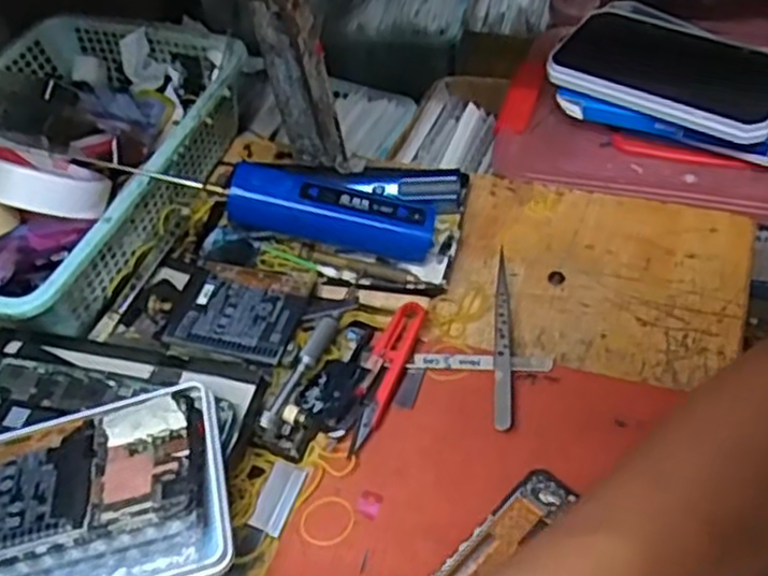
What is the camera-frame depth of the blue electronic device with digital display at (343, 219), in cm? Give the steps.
Opposite edges: (227, 187), (435, 232)
Actual span across the line of sight: about 14.0 cm
Apparent span = sqrt((435 - 227)^2 + (232 - 187)^2) = 213 px
Focal length: about 790 px
Distance = focal length * actual span / apparent span = 790 * 14.0 / 213 = 51.9 cm
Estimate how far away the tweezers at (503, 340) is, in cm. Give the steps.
Opposite edges: (501, 247), (504, 431)
Actual span across the line of sight: about 11.3 cm
Apparent span = sqrt((504 - 501)^2 + (431 - 247)^2) = 184 px
Distance = focal length * actual span / apparent span = 790 * 11.3 / 184 = 48.5 cm
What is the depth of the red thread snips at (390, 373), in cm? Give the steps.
Opposite edges: (408, 301), (357, 455)
Actual span across the line of sight: about 9.6 cm
Apparent span = sqrt((408 - 357)^2 + (455 - 301)^2) = 162 px
Distance = focal length * actual span / apparent span = 790 * 9.6 / 162 = 46.8 cm
